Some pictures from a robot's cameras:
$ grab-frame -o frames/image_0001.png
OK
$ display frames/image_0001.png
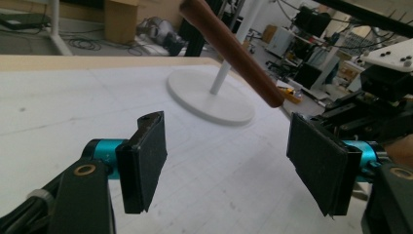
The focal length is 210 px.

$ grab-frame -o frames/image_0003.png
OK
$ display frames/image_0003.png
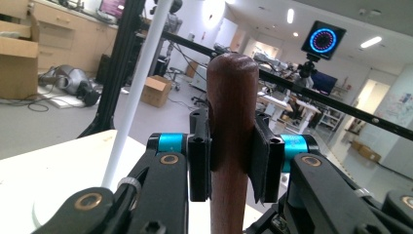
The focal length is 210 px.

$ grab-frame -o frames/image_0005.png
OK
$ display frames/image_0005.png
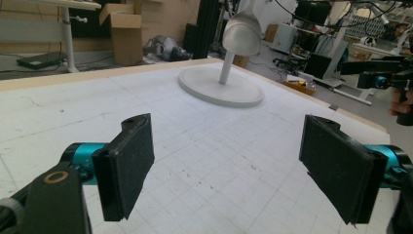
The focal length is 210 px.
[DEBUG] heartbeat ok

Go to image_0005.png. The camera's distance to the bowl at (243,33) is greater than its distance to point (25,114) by 0.153 metres.
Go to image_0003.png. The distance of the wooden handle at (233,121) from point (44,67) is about 3.041 metres.
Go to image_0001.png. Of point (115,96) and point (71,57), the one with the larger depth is point (71,57).
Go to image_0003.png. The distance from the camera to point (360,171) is 3.912 metres.
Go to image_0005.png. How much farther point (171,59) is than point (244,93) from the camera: 2.055 metres.
